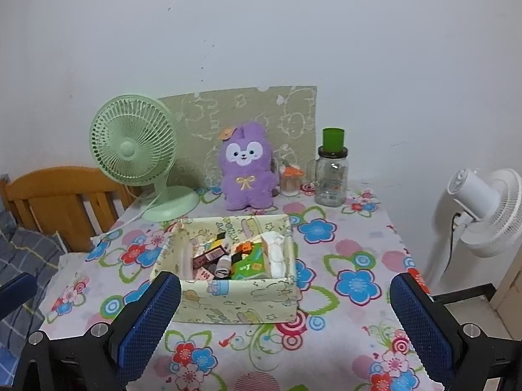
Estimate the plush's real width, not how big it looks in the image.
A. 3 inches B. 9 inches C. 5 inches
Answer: C. 5 inches
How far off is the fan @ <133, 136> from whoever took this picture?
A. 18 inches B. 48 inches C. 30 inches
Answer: A. 18 inches
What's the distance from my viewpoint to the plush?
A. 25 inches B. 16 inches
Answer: A. 25 inches
